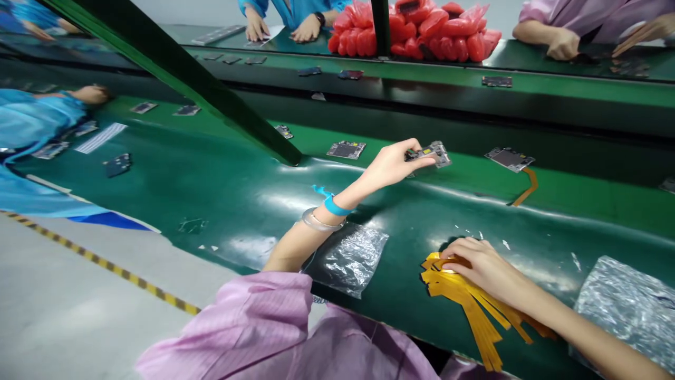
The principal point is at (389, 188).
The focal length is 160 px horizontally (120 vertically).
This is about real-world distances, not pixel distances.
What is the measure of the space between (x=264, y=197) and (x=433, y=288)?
0.445 meters

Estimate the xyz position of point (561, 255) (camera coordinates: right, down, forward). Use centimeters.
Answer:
(30.6, 15.8, 29.3)

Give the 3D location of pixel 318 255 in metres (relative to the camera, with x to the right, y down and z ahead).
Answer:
(-0.143, 0.177, 0.331)

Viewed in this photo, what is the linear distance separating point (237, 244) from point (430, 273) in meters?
0.408

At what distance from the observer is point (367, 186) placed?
250mm

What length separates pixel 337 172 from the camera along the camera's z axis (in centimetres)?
41.2

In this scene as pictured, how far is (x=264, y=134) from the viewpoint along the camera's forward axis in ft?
1.040

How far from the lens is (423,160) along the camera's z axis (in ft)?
0.919

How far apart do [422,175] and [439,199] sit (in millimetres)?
96

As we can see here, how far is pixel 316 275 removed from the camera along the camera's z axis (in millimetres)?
313

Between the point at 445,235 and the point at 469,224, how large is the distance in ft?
0.186

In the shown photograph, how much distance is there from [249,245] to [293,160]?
0.873 feet

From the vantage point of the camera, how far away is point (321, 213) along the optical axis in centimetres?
26.6

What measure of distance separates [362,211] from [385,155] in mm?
185

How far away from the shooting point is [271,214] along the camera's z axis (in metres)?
0.379

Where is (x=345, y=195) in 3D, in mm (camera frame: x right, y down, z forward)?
(-68, 13, 253)

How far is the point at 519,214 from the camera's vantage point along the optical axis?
12.70 inches

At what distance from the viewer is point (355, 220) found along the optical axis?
359 mm
